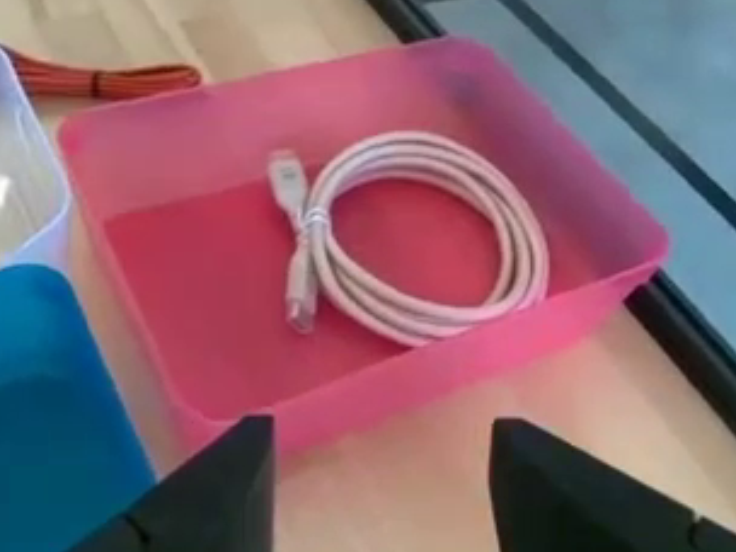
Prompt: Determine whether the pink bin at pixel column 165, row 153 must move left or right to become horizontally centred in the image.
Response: Right

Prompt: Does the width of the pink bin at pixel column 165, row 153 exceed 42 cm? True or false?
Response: False

